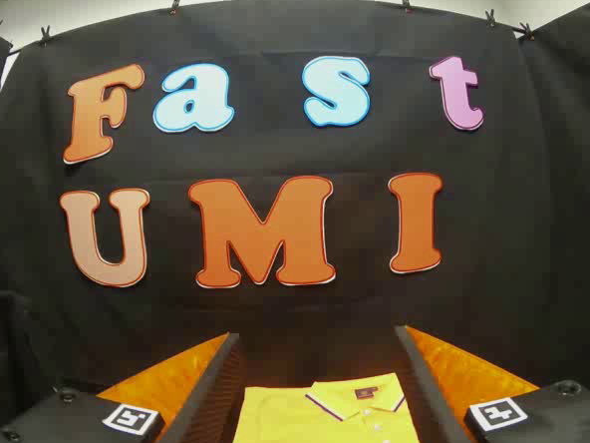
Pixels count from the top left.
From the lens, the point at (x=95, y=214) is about 84.5 cm away.
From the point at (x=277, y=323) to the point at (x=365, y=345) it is 26.0 cm.
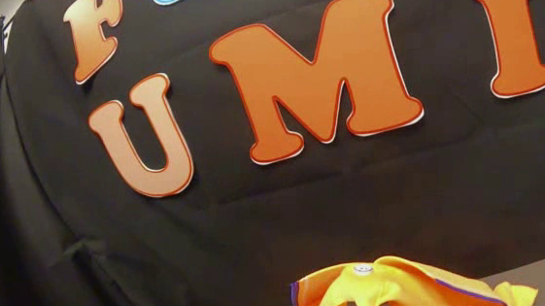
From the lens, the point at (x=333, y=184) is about 68.0 cm away.
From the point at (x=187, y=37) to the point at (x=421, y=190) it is 65.3 cm.
